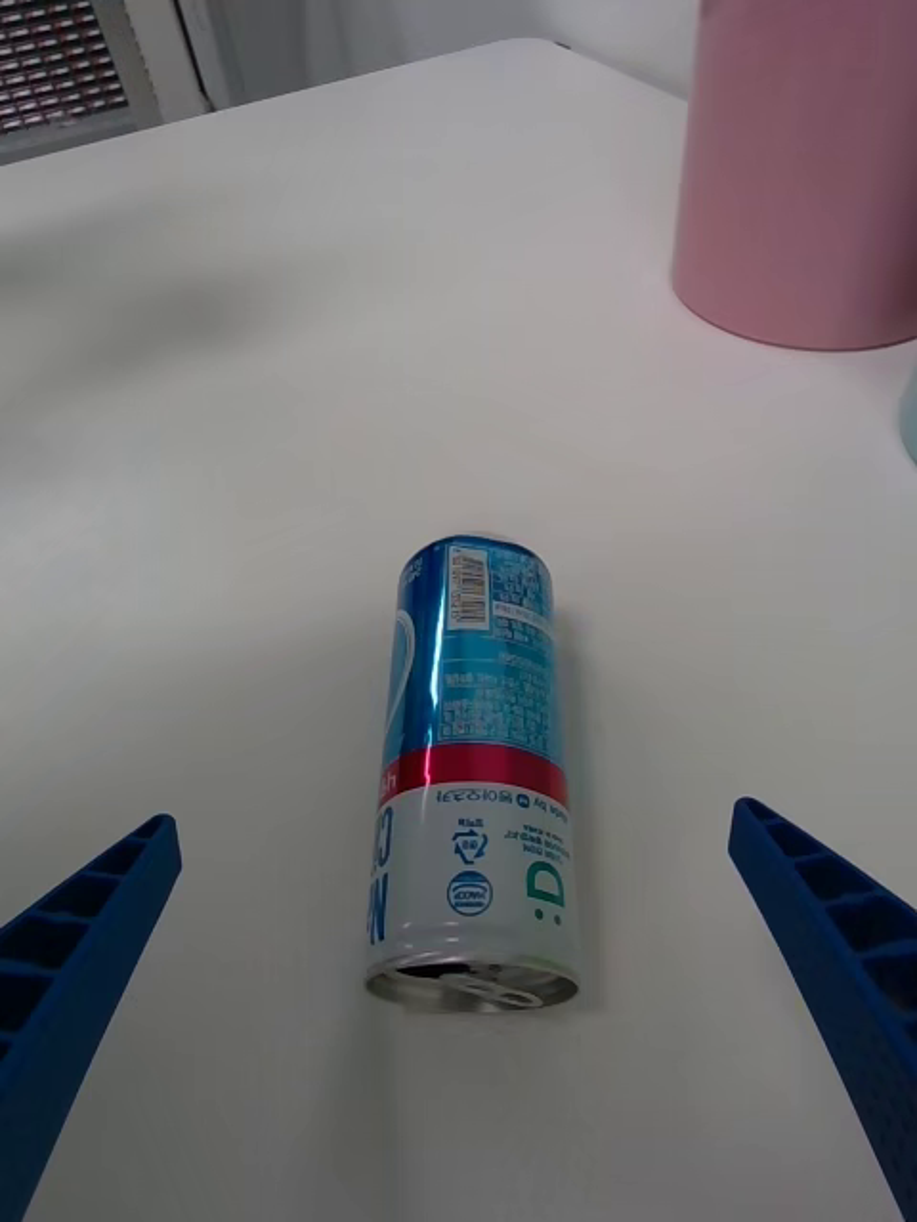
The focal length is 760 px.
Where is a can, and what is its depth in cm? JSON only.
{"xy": [472, 846], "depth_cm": 17.6}
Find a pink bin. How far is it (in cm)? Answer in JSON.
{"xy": [801, 176], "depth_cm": 32.0}
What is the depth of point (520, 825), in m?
0.182
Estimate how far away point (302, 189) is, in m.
0.562
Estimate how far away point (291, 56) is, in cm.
161.9
